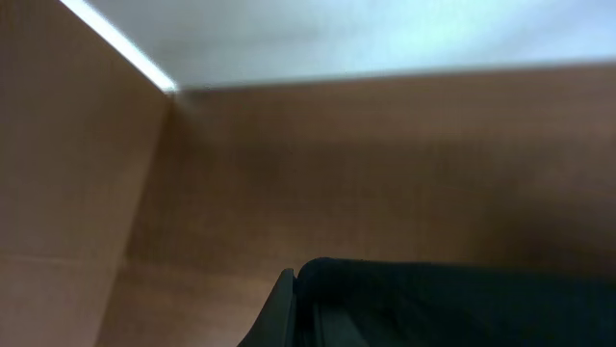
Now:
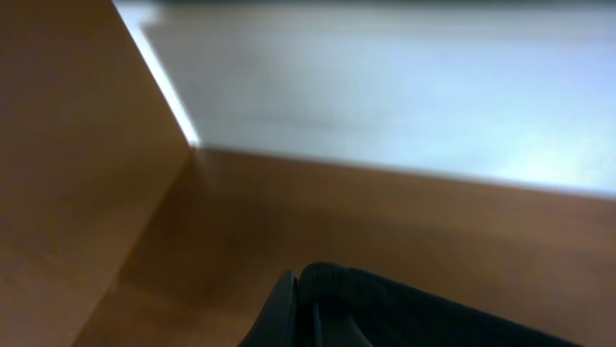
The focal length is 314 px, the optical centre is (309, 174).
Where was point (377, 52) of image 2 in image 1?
out of view
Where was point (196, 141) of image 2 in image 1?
[172, 85]
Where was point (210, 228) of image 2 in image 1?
[206, 185]
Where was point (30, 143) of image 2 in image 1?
out of view
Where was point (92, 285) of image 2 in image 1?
[100, 267]
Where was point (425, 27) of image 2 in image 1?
out of view
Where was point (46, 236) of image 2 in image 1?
[20, 238]
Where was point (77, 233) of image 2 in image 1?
[59, 224]
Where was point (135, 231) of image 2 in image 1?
[130, 202]
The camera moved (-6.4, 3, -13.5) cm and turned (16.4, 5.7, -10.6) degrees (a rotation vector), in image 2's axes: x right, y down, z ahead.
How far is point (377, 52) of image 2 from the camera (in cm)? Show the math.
Match in image 1: out of view, so can't triangulate
Depth ~ 57.5 cm
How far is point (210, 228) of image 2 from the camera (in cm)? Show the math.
Match in image 1: (206, 185)
Lens distortion: small
Corrected for the turn = (206, 185) rotated by (-16.4, -5.7, 10.6) degrees = (155, 256)
Disparity in x = 155 - 210 = -55 px
Pixels from centre = 155 - 309 = -154 px
Depth = (focal length * move right - pixels from centre * move ahead) / disparity = (314 * (-6.4) - (-154) * (-13.5)) / (-55) = (-2009.6 - 2079) / (-55) = -4088.6 / (-55) = 74.3 cm
